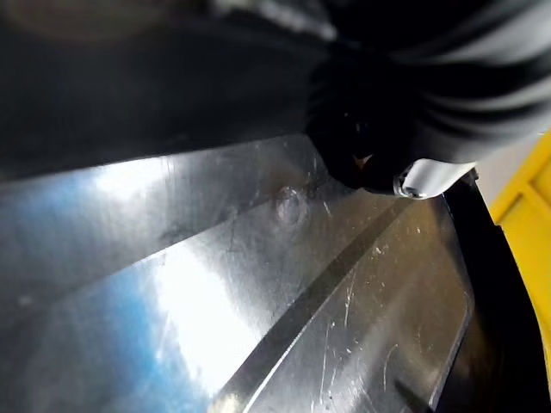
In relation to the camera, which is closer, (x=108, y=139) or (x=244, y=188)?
(x=108, y=139)

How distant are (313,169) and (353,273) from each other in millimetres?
47

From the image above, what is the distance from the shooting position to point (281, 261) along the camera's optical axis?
77 millimetres

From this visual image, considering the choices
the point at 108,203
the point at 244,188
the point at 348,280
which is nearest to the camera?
the point at 108,203

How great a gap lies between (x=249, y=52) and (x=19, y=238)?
0.172 feet

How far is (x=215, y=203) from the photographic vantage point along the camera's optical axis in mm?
62

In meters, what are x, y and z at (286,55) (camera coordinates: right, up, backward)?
(0.001, 0.038, -0.061)

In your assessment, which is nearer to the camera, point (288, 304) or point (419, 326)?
point (288, 304)

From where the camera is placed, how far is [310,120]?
13.2 cm

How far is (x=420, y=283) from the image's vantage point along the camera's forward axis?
13.0 centimetres

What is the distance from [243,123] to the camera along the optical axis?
67mm

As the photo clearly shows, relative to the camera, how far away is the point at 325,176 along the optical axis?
0.359 feet

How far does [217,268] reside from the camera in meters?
0.061

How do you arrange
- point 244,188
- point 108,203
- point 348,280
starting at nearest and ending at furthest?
1. point 108,203
2. point 244,188
3. point 348,280

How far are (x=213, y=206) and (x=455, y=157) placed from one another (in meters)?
0.060

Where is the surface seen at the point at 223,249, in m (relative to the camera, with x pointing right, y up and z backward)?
(-0.015, -0.009, -0.063)

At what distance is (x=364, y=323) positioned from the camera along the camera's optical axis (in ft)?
0.341

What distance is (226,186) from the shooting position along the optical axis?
0.066 metres

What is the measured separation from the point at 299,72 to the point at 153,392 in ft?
0.411

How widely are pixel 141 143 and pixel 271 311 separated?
0.174 feet

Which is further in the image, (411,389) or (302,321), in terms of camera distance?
(411,389)

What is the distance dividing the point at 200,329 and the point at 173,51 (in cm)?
5.8

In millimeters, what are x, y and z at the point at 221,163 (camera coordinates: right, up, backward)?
(-16, 13, -66)
